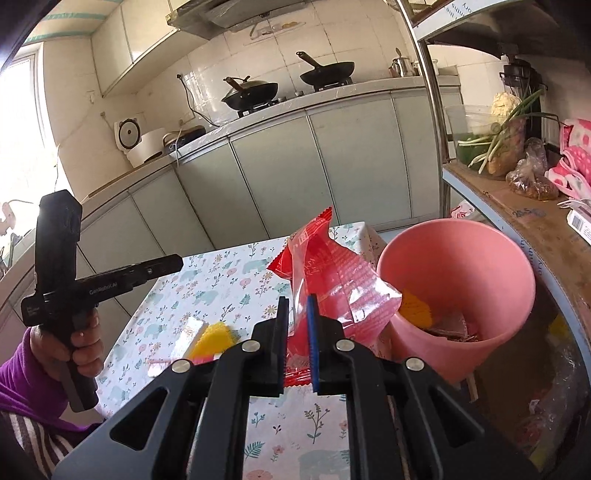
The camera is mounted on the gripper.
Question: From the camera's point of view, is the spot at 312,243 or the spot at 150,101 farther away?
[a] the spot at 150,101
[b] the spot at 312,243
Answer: [a]

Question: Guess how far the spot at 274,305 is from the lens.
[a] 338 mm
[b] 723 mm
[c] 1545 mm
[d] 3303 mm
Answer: [a]

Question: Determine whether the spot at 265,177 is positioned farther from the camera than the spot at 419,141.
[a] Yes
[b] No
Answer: [a]

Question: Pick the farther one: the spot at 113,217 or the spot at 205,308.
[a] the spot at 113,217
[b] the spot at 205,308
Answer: [a]

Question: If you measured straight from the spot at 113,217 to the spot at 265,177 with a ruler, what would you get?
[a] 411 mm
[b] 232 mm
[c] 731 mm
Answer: [c]

